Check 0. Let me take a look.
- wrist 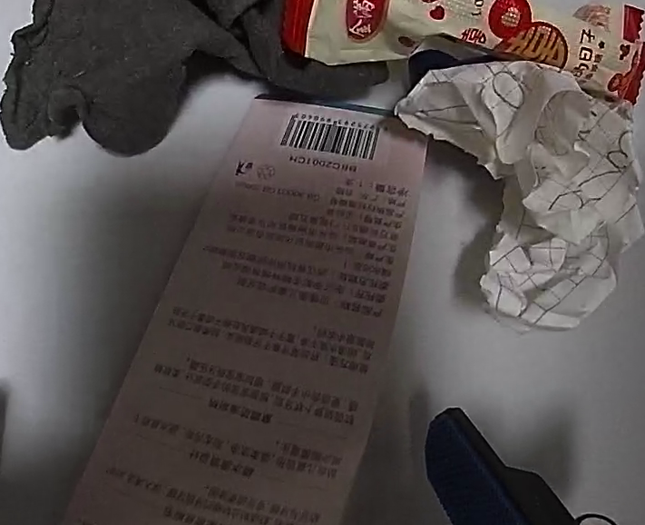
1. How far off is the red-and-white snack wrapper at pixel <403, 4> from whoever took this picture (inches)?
4.5 in
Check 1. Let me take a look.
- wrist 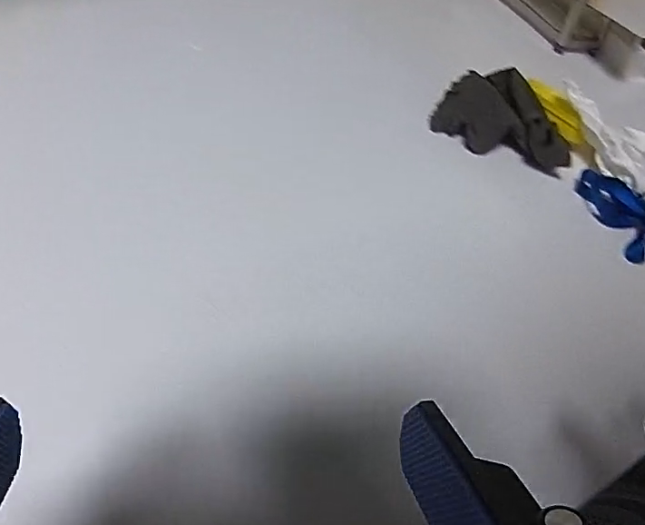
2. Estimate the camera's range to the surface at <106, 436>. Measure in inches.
8.4 in
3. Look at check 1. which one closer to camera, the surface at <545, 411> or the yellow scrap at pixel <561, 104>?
The surface at <545, 411>
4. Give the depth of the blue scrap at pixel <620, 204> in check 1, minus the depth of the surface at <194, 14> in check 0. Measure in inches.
9.8 in
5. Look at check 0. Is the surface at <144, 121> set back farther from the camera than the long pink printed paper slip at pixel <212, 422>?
Yes
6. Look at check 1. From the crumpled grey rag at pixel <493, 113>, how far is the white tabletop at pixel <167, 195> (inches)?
9.3 in
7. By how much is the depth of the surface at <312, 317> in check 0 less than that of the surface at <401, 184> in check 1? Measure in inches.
8.8 in
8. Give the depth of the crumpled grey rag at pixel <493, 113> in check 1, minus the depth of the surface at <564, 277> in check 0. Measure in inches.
9.4 in
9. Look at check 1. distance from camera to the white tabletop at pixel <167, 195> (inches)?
11.8 in
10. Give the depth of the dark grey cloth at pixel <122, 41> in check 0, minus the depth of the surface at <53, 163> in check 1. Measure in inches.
-6.6 in
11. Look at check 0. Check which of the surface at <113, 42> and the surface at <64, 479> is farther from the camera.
The surface at <113, 42>
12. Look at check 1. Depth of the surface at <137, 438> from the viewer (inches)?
8.5 in
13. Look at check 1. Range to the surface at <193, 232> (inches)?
11.4 in
